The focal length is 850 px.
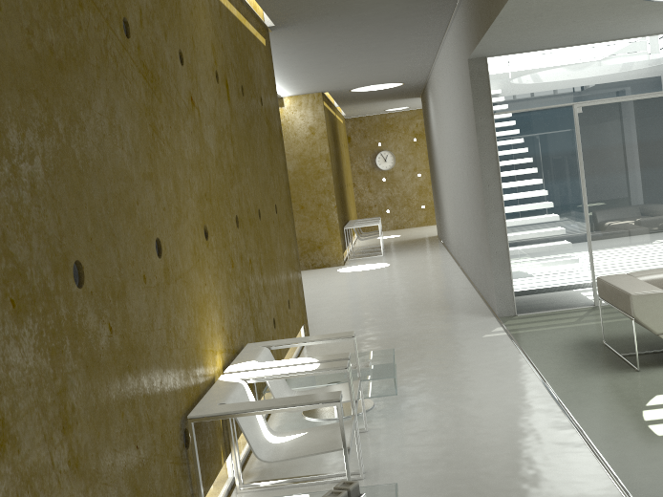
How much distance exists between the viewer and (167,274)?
13.1ft

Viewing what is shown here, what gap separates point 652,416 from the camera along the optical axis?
5.06 metres

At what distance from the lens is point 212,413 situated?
3.92 m

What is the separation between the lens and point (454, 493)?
4307mm

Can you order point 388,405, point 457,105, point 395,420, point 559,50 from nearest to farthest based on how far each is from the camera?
point 395,420, point 388,405, point 559,50, point 457,105

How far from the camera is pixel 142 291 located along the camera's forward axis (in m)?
3.60

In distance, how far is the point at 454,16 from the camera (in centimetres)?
945

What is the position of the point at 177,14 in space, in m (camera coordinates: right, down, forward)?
(-0.88, -1.33, 4.85)

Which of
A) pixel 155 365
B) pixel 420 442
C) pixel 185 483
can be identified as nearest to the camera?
pixel 155 365

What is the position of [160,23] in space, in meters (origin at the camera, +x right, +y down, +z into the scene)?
(-0.89, -1.17, 4.44)

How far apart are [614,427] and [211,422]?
2.35 metres

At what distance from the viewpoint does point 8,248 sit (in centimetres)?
242

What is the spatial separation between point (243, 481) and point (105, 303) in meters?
2.08

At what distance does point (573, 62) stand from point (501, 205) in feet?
5.36

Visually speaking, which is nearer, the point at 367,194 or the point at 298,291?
the point at 298,291

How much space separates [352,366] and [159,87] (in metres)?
2.61

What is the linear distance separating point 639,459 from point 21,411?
3.27 meters

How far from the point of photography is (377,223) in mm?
16967

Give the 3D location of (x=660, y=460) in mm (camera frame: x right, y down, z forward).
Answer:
(1710, 1100, 4358)

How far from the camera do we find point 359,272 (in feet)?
47.9

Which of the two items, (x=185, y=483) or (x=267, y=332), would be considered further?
(x=267, y=332)

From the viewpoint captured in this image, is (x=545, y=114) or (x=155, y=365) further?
(x=545, y=114)

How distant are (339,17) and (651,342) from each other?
4.46 meters
